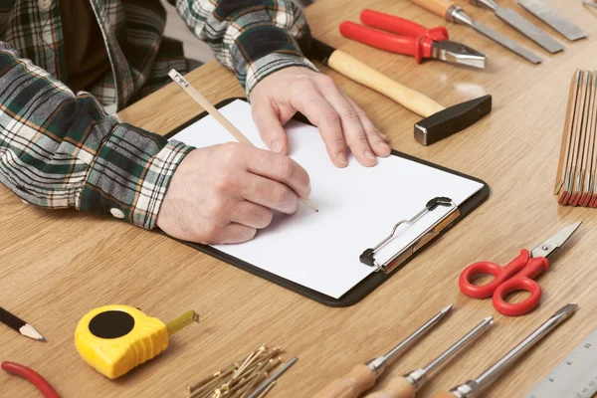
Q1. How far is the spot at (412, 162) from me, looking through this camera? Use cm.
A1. I'd estimate 120.0 centimetres.

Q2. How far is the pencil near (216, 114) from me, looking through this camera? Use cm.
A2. I'd estimate 117.3 centimetres.

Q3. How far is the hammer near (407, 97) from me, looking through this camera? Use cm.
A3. I'd estimate 128.5 centimetres.

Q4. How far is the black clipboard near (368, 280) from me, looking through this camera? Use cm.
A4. I'd estimate 106.5 centimetres.

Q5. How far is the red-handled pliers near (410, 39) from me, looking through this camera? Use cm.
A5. I'd estimate 137.3 centimetres.

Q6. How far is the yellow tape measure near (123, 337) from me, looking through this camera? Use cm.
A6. I'd estimate 99.7 centimetres.

